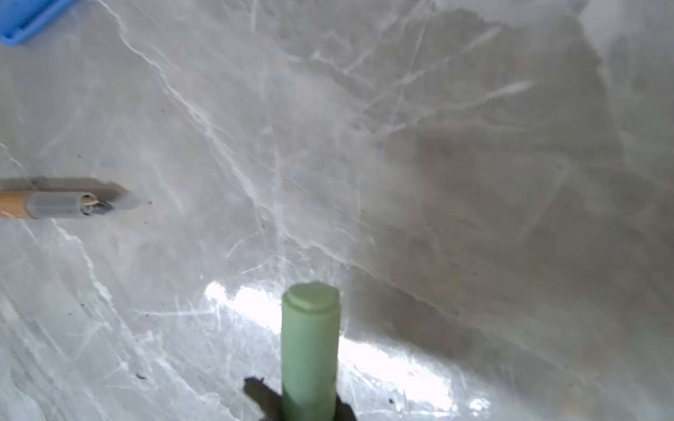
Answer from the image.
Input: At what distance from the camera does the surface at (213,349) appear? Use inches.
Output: 5.6 inches
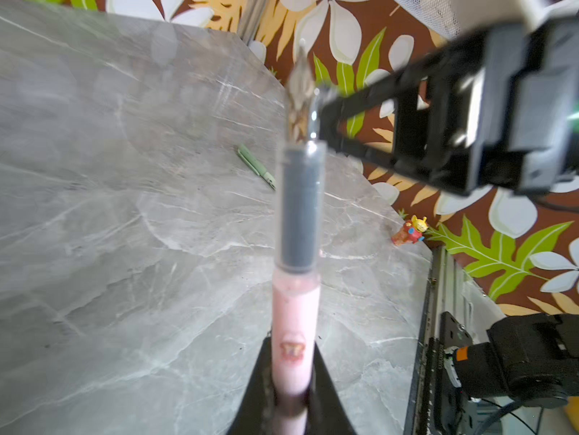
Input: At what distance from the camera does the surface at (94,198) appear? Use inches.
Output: 9.4 inches
